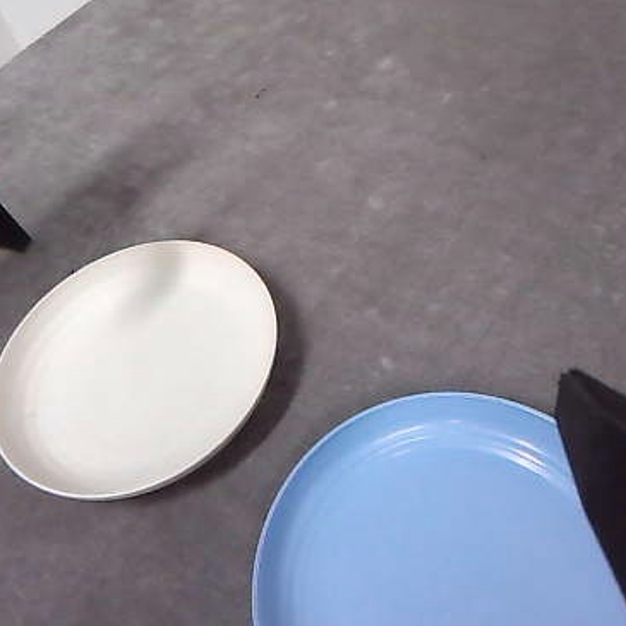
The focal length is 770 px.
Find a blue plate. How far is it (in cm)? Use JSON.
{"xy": [448, 513], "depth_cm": 41.3}
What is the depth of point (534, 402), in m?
0.45
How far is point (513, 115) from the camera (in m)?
0.62
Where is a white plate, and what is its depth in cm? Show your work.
Position in the image: (136, 366)
Endpoints: (25, 480), (244, 261)
Apparent size = sqrt((244 - 25)^2 + (480 - 261)^2) = 310 px
Actual size ≈ 19.8 cm
Distance from the camera = focal length * actual size / apparent size = 770 * 19.8 / 310 = 49.2 cm
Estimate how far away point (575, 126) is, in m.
0.60
